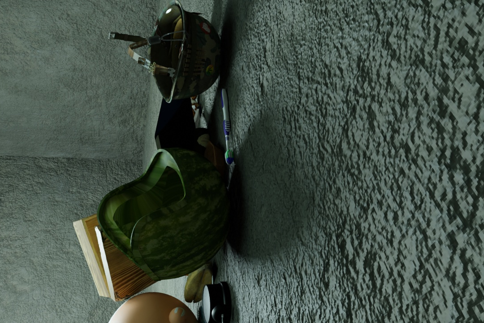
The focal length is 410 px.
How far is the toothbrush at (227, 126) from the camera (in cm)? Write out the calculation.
Opposite edges: (223, 88), (230, 164)
True span across the line of sight: about 16.3 cm
Span in the image = sqrt((230 - 223)^2 + (164 - 88)^2) = 76 px
Depth = focal length * true span / span in the image = 410 * 16.3 / 76 = 87.9 cm
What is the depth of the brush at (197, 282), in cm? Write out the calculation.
Opposite edges: (210, 262), (185, 301)
True span across the line of sight: about 11.5 cm
Span in the image = sqrt((210 - 185)^2 + (301 - 262)^2) = 46 px
Depth = focal length * true span / span in the image = 410 * 11.5 / 46 = 102.5 cm
